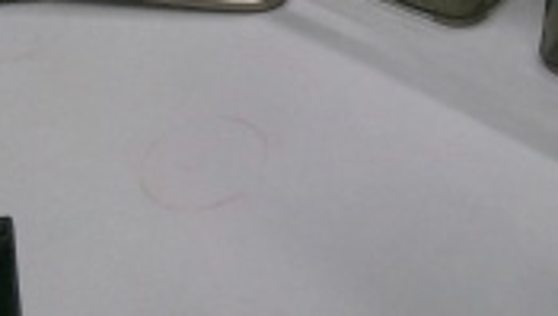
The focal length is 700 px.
depth reading for the spot at pixel (62, 269): 189 mm
the spot at pixel (432, 55) distance from lens: 227 mm
the spot at pixel (46, 39) distance from lens: 274 mm
depth at the spot at pixel (425, 119): 207 mm
point-to-point distance the spot at pixel (62, 269)–the spot at pixel (425, 119): 113 mm
depth excess of the spot at pixel (33, 279) over the spot at pixel (502, 308): 30 mm
